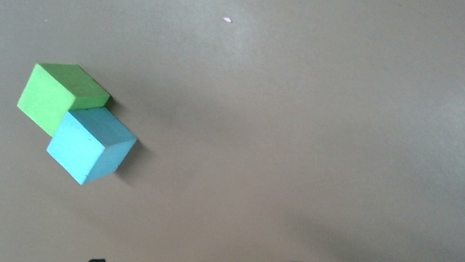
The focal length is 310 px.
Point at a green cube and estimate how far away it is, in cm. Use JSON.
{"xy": [58, 88], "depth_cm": 33.0}
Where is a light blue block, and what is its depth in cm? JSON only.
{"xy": [90, 144], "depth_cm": 33.0}
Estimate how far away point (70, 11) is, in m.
0.371
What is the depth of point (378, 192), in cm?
31.0
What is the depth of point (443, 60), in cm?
26.9
